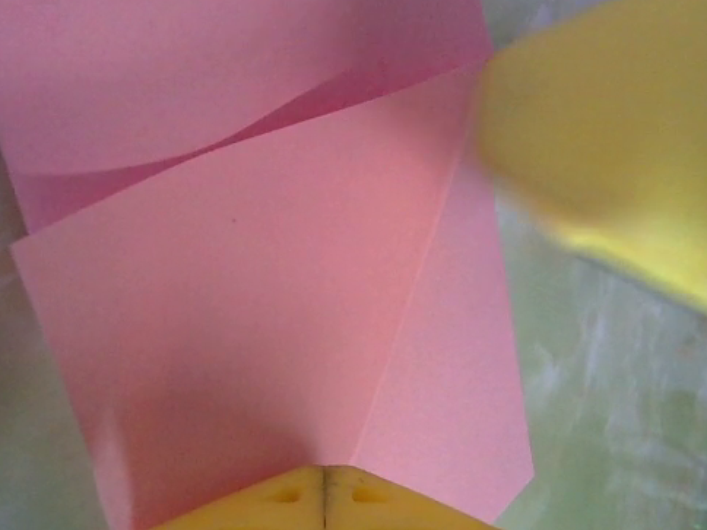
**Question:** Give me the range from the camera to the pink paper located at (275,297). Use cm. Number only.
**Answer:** 8.8

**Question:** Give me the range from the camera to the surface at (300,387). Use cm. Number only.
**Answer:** 9.1

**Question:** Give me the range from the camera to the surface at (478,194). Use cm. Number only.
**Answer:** 12.8

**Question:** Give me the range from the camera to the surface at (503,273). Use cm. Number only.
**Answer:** 13.5

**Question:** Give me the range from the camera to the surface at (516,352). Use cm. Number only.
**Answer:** 14.0

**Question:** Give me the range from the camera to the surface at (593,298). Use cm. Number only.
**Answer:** 17.6

